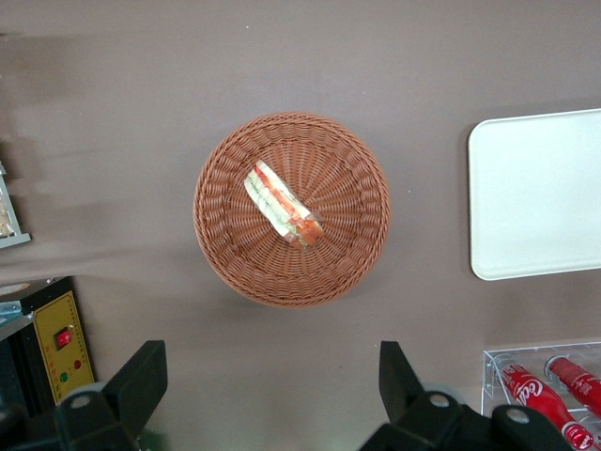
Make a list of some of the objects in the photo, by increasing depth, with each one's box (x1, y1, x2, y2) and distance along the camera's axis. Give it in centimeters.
- wrapped sandwich: [244, 160, 324, 249], 47.0 cm
- black and yellow machine: [0, 277, 95, 417], 52.0 cm
- red soda bottle: [495, 354, 593, 450], 57.0 cm
- brown wicker basket: [193, 112, 391, 307], 57.2 cm
- red soda bottle: [545, 356, 601, 416], 57.3 cm
- white tray: [469, 109, 601, 280], 59.5 cm
- clear plastic bin: [481, 342, 601, 444], 65.1 cm

